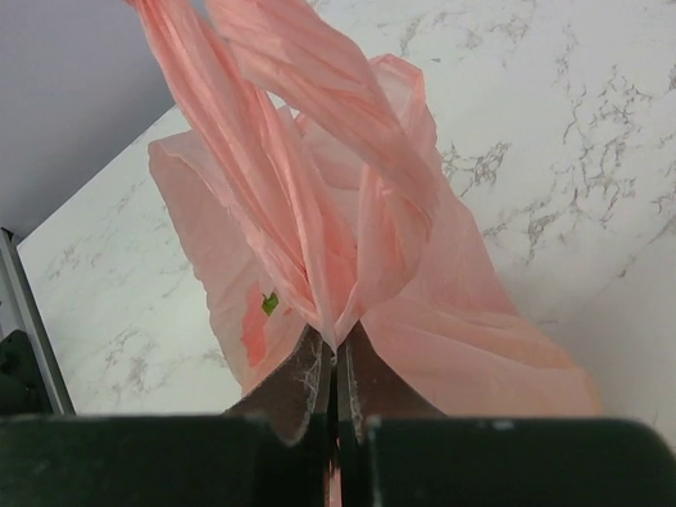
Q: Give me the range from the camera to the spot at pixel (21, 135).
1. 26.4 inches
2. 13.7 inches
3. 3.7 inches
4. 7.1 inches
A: 1
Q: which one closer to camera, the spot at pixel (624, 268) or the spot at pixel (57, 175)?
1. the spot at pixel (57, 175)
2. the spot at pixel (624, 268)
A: 2
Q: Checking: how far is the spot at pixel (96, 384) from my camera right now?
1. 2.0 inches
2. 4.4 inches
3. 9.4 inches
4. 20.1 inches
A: 4
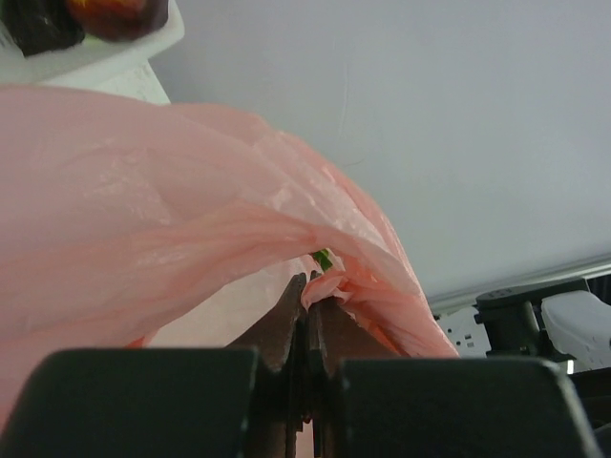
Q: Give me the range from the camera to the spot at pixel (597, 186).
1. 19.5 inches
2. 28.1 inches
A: 2
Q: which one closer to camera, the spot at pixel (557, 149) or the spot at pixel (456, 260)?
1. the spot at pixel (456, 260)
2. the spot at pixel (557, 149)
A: 2
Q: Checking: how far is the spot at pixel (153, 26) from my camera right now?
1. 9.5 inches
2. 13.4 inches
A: 2
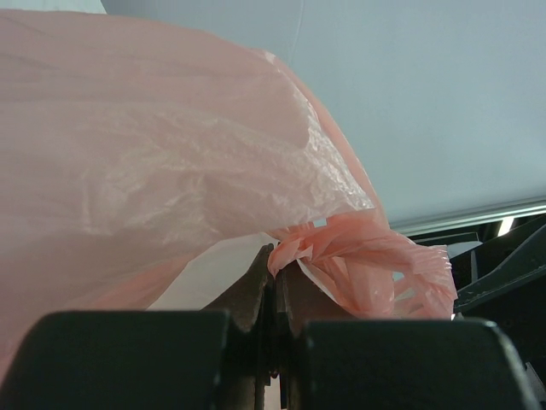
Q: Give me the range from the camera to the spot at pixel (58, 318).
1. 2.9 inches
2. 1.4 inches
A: 2
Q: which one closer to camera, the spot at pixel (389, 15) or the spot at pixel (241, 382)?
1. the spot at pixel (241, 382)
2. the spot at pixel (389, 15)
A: 1
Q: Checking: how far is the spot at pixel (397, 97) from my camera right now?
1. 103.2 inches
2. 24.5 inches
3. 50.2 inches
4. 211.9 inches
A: 2
